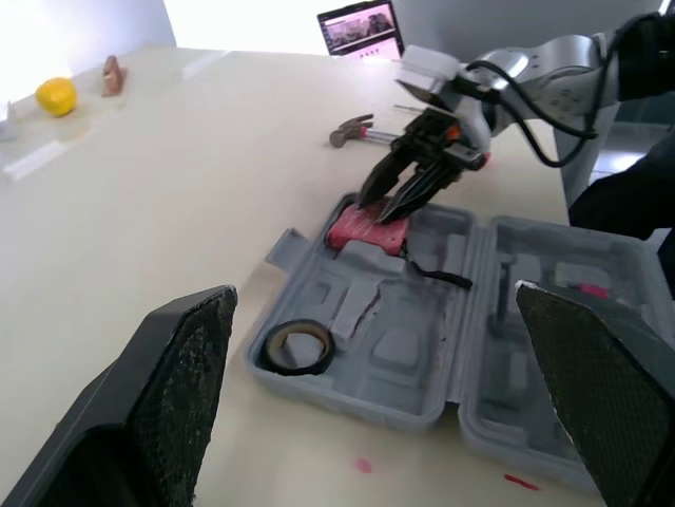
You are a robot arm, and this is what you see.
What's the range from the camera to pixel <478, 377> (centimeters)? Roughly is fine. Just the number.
22
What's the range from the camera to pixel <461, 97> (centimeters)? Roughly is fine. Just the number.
31
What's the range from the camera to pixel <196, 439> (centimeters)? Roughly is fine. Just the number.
7
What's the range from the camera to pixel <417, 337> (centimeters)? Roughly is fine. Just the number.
26
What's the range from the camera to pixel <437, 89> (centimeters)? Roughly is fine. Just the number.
29
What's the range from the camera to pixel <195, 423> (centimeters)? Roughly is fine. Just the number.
7
